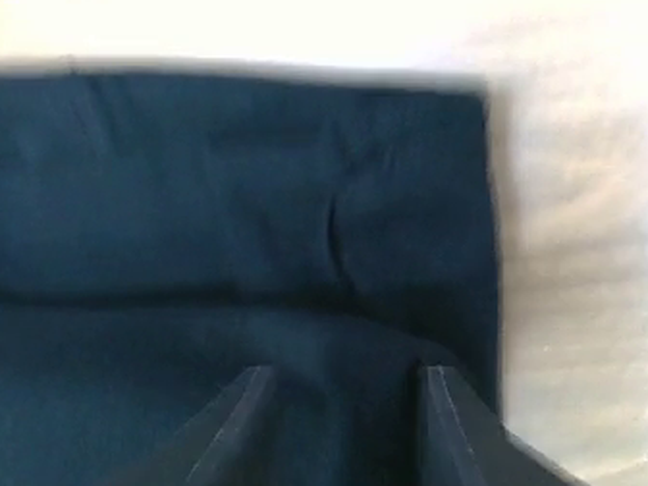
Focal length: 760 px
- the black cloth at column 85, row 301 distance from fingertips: 106 millimetres
